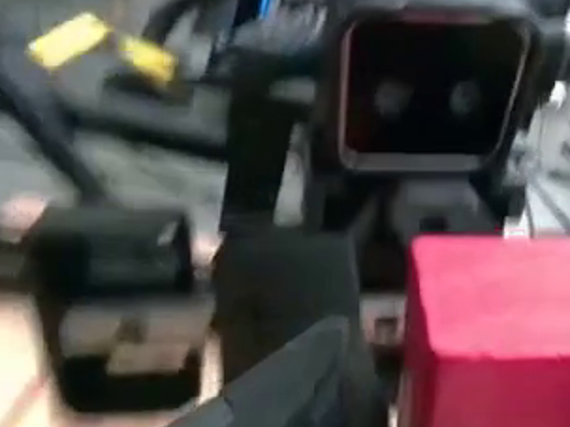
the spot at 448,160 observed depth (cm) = 16.0
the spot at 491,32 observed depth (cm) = 14.2
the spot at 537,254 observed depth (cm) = 9.0
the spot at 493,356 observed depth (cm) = 7.3
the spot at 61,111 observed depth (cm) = 50.9
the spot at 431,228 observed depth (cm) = 16.0
